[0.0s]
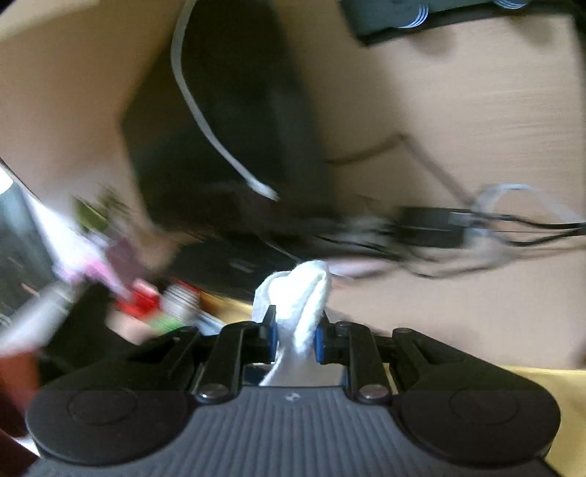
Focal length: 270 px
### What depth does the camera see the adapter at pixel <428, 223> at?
About 349 millimeters

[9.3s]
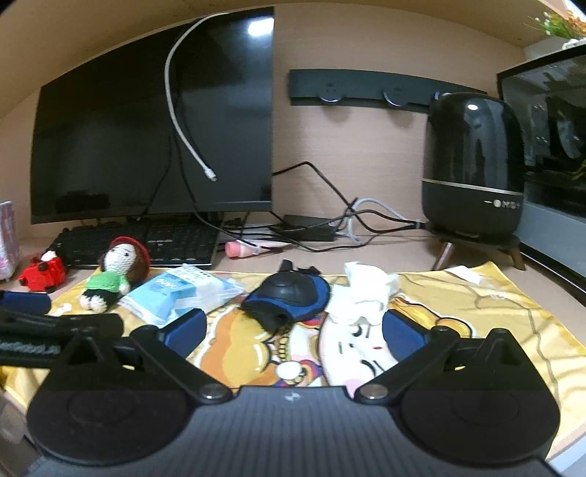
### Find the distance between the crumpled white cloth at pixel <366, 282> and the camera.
About 311 millimeters

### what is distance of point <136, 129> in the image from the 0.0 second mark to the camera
About 587 millimeters

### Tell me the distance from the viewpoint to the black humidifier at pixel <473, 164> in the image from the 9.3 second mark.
About 359 millimeters

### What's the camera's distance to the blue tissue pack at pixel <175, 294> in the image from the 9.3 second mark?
About 269 millimeters

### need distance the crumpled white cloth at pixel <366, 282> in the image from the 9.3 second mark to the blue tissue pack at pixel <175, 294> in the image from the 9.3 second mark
About 215 millimeters

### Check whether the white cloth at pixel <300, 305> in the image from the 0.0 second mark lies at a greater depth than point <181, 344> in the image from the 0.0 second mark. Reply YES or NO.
YES

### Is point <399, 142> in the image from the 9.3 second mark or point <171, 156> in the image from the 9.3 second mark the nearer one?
Point <171, 156> in the image from the 9.3 second mark

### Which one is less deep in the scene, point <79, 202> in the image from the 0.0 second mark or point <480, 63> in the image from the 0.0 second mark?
Point <480, 63> in the image from the 0.0 second mark

